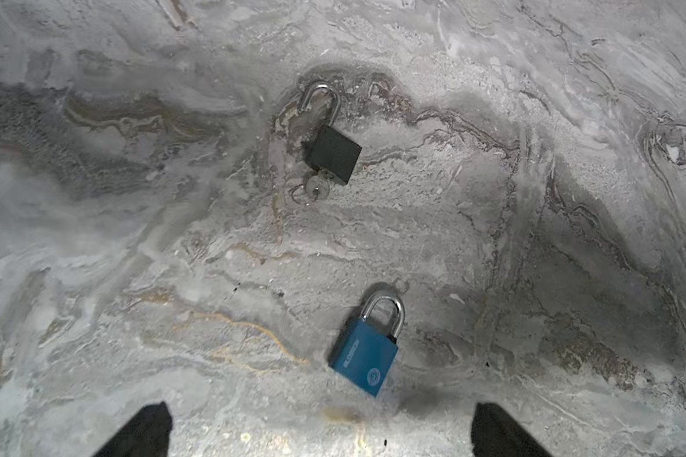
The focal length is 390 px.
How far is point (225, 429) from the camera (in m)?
0.227
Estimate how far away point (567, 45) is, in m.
0.382
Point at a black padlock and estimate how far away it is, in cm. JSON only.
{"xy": [334, 151], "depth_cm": 26.3}
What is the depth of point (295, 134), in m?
0.266
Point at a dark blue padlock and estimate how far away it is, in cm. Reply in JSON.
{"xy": [365, 353], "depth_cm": 24.9}
